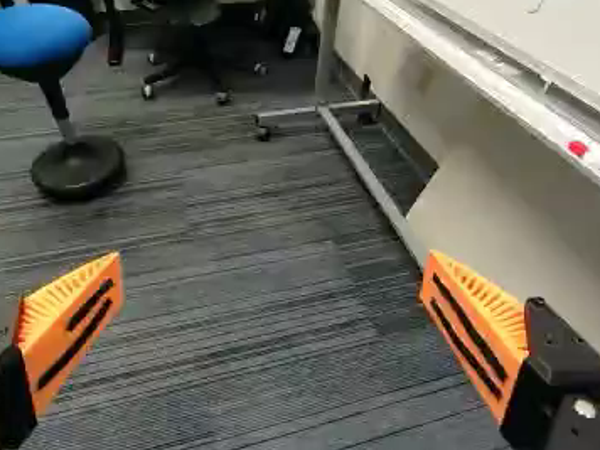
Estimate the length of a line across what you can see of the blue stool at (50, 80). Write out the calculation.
Real size ≈ 61.3 cm
Opposite edges: (14, 8), (105, 190)
Size in the image = √((105 - 14)² + (190 - 8)²) = 203 px
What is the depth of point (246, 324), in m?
1.069
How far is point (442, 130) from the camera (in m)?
1.387
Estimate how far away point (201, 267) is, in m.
1.209
